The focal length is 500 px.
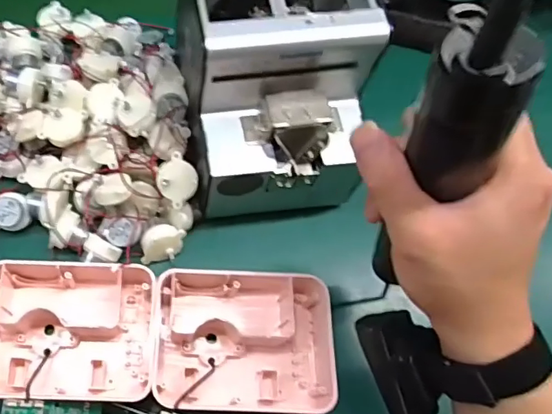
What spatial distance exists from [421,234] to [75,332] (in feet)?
0.829

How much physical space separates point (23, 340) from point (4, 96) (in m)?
0.214

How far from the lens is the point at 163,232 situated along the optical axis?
1.276ft

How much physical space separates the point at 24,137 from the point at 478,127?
1.056 ft

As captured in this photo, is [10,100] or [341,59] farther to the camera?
[10,100]

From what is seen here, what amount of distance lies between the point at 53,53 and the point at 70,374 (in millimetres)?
291

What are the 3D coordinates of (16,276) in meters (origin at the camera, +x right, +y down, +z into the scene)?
(-0.206, 0.055, 0.358)

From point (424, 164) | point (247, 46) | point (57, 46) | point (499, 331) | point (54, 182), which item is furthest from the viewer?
point (57, 46)

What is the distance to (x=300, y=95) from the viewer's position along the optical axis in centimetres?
37.7

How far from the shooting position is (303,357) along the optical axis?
39.4 cm

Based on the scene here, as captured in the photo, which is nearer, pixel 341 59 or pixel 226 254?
pixel 341 59

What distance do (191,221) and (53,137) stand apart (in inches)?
5.26

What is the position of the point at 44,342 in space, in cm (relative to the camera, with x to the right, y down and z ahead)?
(-17.8, 10.5, 35.1)

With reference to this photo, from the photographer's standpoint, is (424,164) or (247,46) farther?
(247,46)

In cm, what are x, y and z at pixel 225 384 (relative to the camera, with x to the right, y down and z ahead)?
(-3.9, 13.5, 36.9)

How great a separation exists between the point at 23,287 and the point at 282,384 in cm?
21.7

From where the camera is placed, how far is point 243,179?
0.378 metres

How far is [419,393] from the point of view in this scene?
0.310m

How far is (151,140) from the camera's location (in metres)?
0.394

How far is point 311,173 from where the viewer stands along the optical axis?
1.276 feet

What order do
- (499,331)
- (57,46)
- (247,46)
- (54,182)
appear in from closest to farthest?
(499,331)
(247,46)
(54,182)
(57,46)

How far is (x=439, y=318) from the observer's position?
278 millimetres

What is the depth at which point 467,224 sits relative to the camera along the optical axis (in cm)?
26.1
